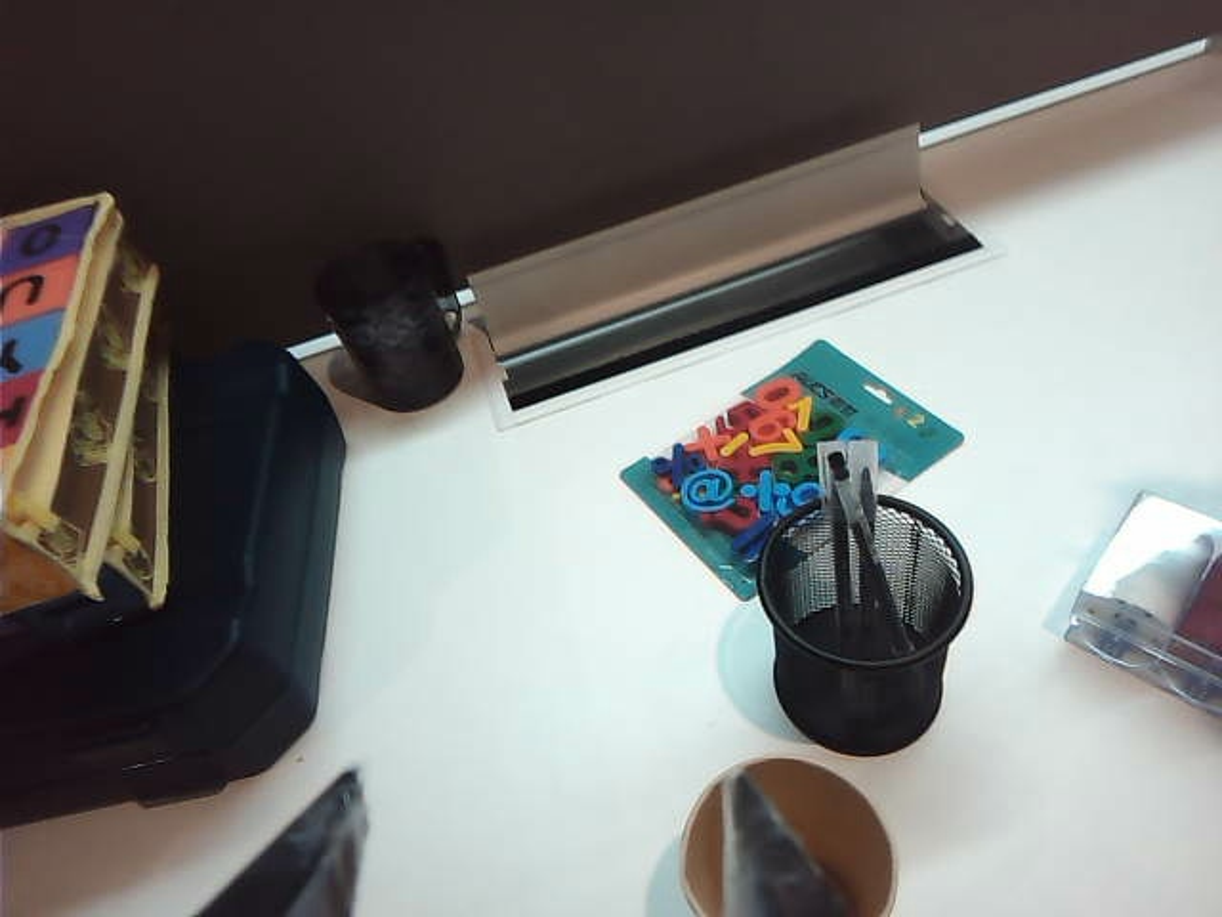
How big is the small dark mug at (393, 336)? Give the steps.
Real size ≈ 12.1 cm
Opposite edges: (380, 244), (405, 412)
Apparent size = √((405 - 380)² + (412 - 244)²) = 170 px
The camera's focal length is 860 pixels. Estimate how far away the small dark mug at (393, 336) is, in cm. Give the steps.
Depth = focal length × real size / apparent size = 860 × 12.1 / 170 = 61.2 cm
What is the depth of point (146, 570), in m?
0.449
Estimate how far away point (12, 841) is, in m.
0.474
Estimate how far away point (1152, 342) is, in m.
0.560
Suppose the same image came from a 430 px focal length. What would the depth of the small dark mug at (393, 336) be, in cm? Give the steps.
Depth = focal length × real size / apparent size = 430 × 12.1 / 170 = 30.6 cm
